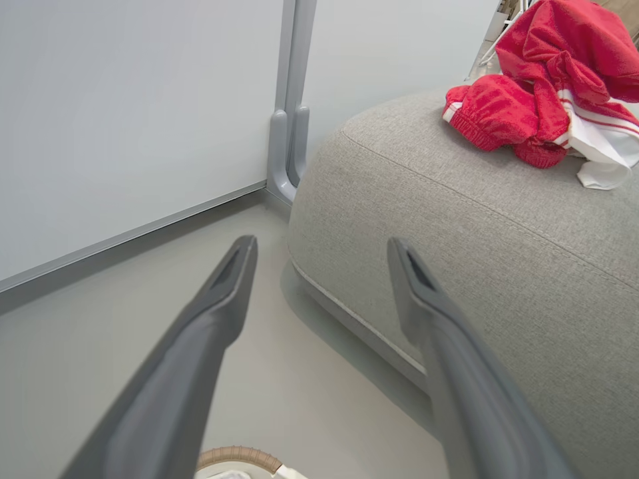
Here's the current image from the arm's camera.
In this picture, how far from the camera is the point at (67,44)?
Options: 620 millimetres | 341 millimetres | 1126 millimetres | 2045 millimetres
341 millimetres
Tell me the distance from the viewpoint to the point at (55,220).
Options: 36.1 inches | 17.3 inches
17.3 inches
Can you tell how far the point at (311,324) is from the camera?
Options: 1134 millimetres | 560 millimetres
560 millimetres
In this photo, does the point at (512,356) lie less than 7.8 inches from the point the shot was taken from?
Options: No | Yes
No
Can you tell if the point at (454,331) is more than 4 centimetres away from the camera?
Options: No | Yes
Yes
